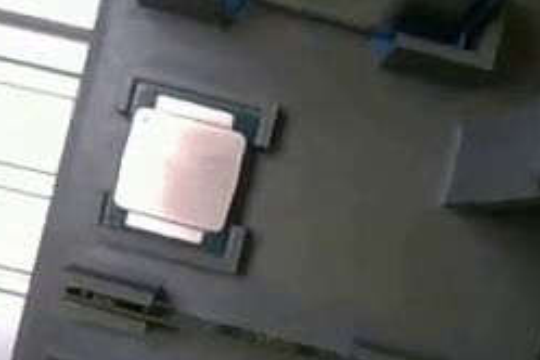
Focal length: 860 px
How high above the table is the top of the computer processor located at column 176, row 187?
0.9 in

